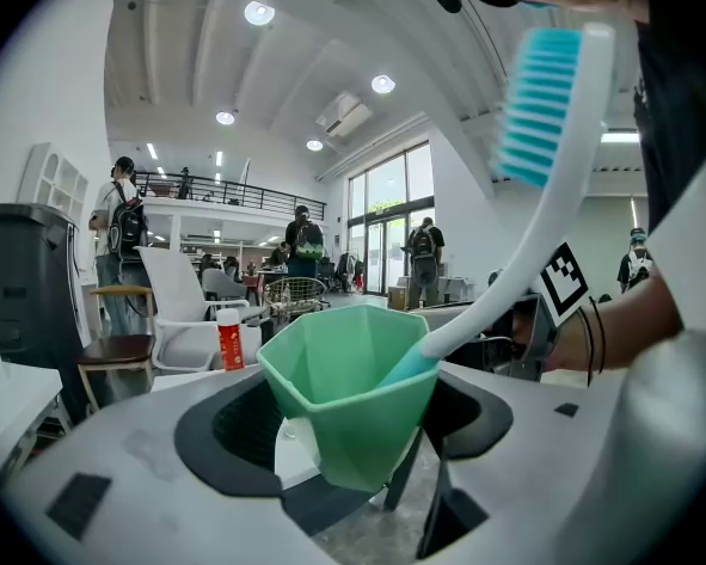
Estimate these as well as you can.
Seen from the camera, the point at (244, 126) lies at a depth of 163.8 inches.
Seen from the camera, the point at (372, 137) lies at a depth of 177.6 inches.
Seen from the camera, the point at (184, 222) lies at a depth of 164.1 inches.
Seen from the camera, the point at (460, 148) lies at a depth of 67.2 inches.
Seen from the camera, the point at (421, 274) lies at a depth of 95.9 inches.
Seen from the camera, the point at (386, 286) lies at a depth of 212.6 inches.
